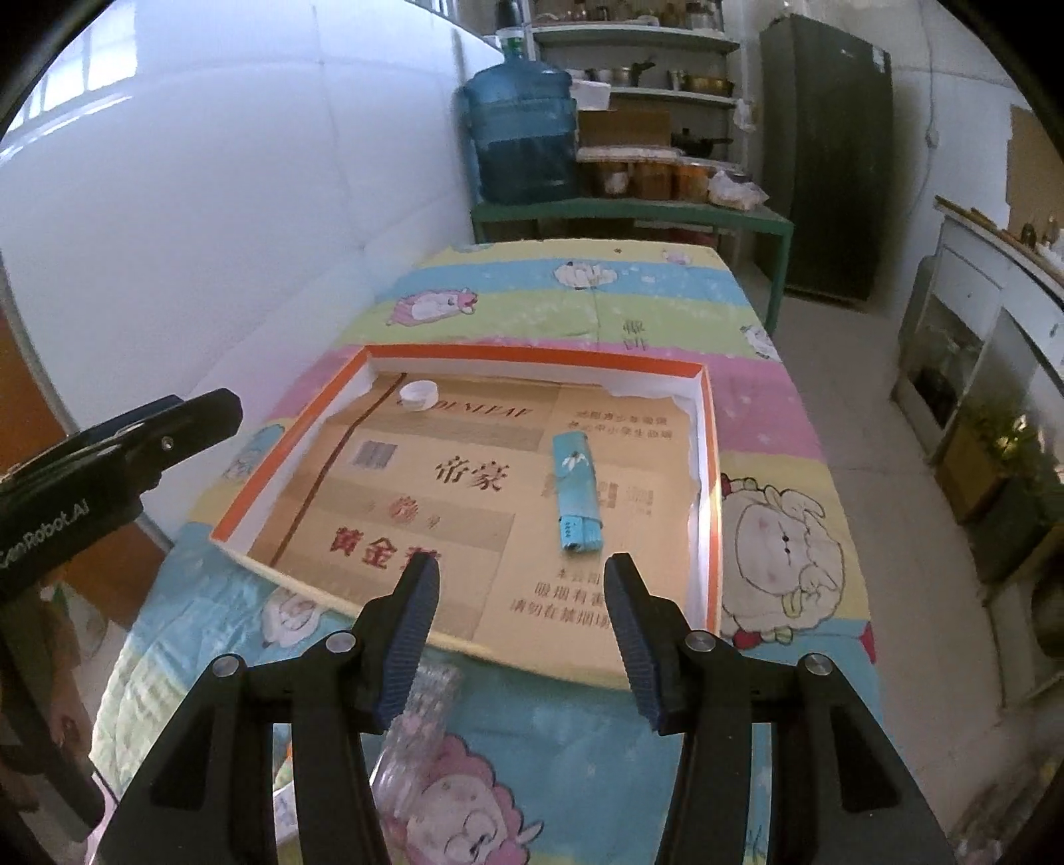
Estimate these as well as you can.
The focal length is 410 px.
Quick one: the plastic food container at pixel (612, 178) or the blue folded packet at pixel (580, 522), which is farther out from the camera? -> The plastic food container
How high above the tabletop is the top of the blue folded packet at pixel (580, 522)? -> 19 mm
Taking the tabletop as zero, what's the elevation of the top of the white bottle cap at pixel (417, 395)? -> 16 mm
